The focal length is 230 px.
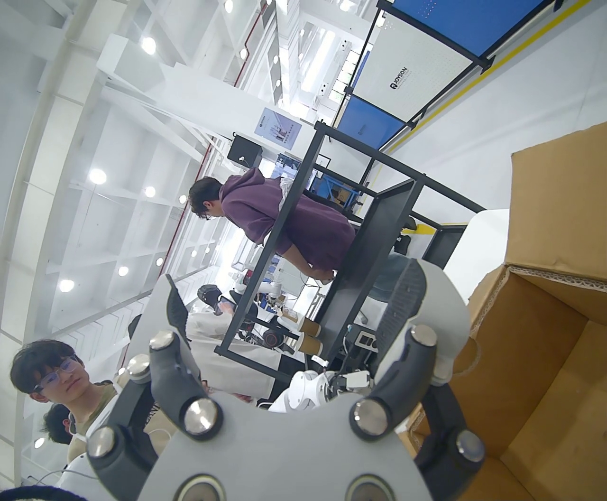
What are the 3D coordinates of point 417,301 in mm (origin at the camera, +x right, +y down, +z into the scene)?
(45, 18, 83)

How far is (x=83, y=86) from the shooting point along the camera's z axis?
2.267m

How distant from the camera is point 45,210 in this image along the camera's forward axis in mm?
2553

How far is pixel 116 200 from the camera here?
3.633m

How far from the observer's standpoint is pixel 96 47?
214.3 centimetres

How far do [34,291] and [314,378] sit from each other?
4129 mm

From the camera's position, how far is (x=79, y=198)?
305.8cm

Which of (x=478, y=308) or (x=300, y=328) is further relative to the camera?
(x=300, y=328)

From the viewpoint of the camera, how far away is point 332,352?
73.3cm

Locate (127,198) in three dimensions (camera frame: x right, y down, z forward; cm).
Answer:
(-280.3, -93.5, 380.4)

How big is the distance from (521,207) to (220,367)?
3.925ft

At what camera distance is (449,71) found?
191.1 centimetres

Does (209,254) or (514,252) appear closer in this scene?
(514,252)

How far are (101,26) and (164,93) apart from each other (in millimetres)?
873

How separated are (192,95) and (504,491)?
3.847 metres

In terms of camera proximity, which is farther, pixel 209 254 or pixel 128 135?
pixel 209 254

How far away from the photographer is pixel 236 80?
13.719ft

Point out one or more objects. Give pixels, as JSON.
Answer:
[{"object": "box", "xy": [545, 355]}]
